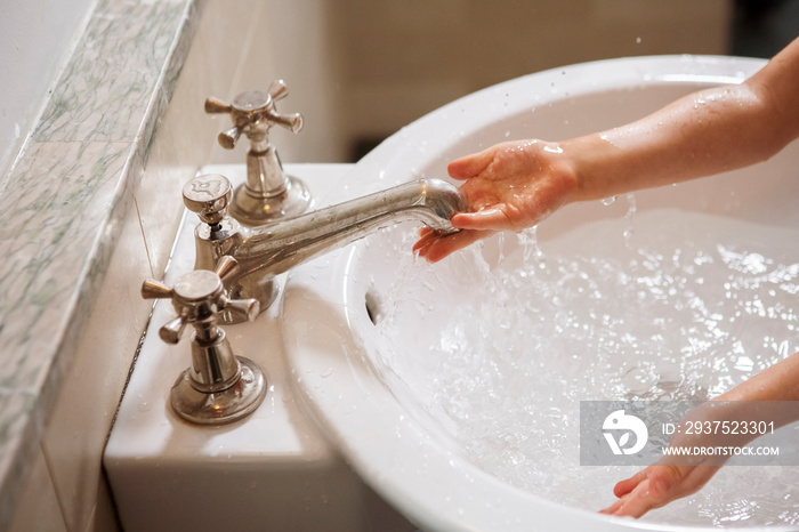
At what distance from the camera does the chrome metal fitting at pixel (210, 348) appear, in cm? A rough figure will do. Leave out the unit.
73
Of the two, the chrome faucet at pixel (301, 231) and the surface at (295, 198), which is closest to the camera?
chrome faucet at pixel (301, 231)
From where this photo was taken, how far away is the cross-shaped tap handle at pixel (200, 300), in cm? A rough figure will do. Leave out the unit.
70
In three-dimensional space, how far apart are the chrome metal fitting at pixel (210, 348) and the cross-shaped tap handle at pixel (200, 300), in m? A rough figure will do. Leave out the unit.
0.04
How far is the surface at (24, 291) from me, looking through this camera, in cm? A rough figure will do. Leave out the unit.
71
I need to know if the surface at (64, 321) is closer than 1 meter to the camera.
yes
